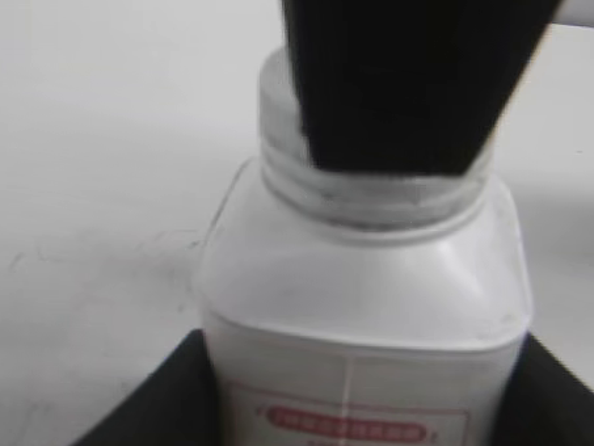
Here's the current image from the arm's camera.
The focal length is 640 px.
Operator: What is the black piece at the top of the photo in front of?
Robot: The white bottle's cap
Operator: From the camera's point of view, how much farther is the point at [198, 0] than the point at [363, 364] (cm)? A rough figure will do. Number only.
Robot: 40
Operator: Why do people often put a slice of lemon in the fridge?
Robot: To help reduce smells
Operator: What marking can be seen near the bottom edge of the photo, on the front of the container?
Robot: A red rounded band with pale writing
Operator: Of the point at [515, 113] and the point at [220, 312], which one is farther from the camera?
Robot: point at [515, 113]
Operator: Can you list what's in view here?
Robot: A white bottle with a red marking on its label, dark gripper parts, and a pale surface behind.
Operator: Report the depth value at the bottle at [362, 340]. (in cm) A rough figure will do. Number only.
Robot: 10
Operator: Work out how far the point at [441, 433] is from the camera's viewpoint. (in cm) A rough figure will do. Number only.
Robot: 11
